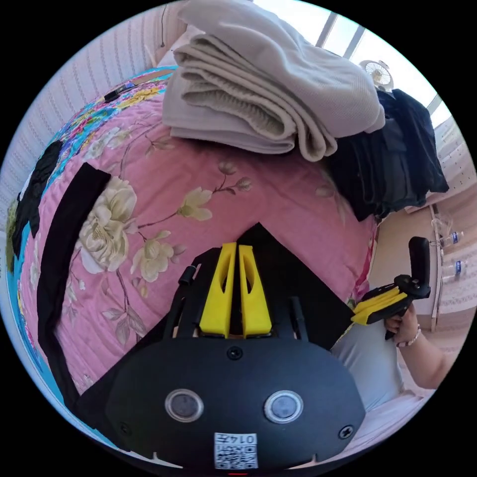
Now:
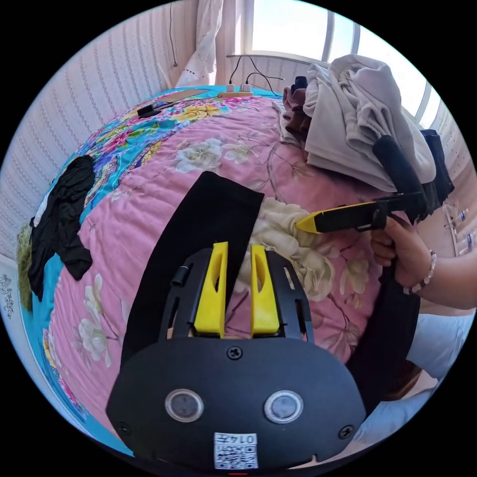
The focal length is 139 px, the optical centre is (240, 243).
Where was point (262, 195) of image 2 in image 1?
[109, 175]
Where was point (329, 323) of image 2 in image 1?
[114, 298]
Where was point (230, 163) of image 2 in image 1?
[107, 150]
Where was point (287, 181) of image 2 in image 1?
[138, 158]
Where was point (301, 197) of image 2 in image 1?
[138, 172]
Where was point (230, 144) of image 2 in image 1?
[120, 131]
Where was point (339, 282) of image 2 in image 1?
[128, 261]
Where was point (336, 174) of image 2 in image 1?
[206, 142]
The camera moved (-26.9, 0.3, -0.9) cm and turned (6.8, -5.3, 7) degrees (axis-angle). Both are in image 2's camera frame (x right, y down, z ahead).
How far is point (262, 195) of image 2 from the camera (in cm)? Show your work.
In image 1: (109, 175)
Lens distortion: too large to triangulate
Depth by eye ≈ 21.0 cm
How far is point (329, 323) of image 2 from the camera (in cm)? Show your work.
In image 1: (114, 298)
Lens distortion: too large to triangulate
Depth by eye ≈ 14.8 cm
